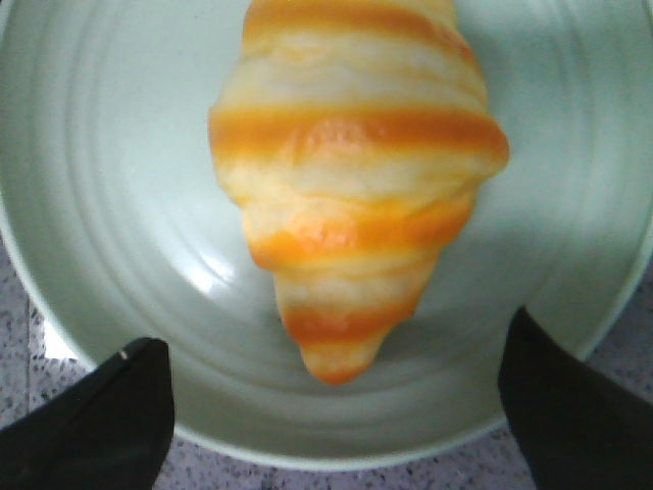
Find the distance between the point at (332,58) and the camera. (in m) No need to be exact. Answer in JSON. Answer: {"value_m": 0.12}
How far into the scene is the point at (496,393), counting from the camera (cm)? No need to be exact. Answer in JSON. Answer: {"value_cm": 15}
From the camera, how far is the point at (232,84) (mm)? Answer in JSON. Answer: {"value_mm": 135}
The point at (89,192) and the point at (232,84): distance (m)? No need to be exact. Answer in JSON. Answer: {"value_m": 0.07}
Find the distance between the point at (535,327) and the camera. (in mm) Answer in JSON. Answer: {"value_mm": 145}
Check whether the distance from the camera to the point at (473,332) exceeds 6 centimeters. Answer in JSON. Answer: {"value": true}
